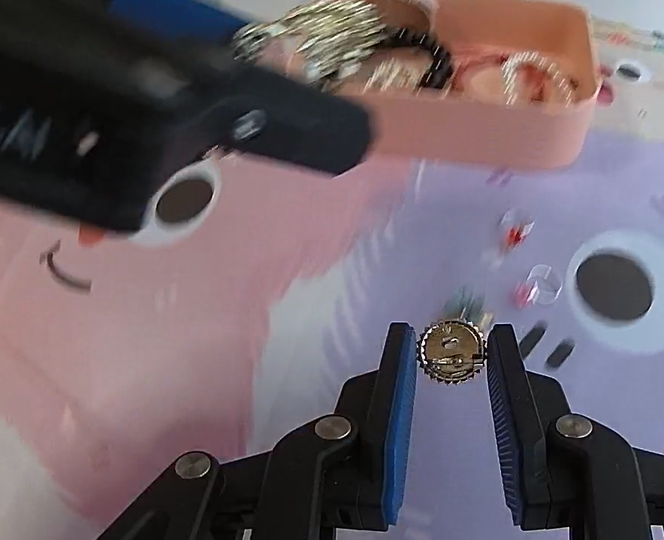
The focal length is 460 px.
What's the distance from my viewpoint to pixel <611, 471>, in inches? 2.3in
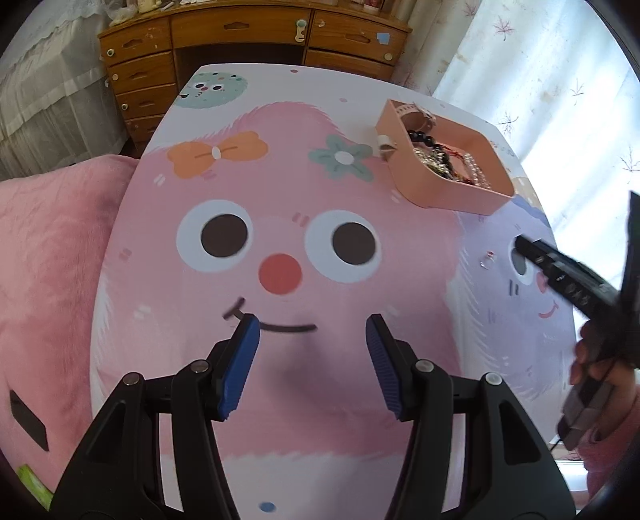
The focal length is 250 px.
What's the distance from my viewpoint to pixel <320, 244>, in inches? 8.3in
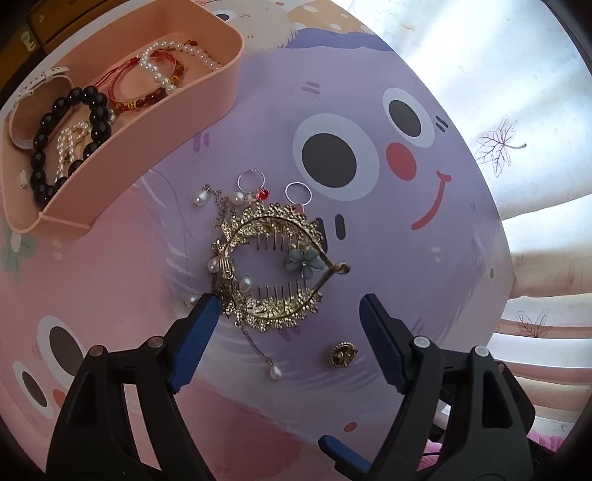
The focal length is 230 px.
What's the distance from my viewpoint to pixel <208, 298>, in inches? 4.2in
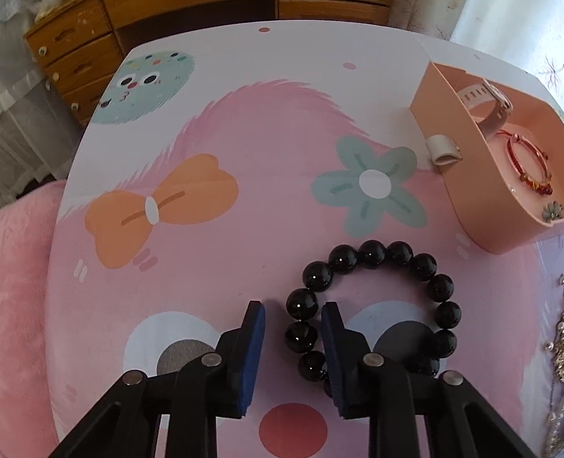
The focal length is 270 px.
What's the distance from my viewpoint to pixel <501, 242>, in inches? 4.9in
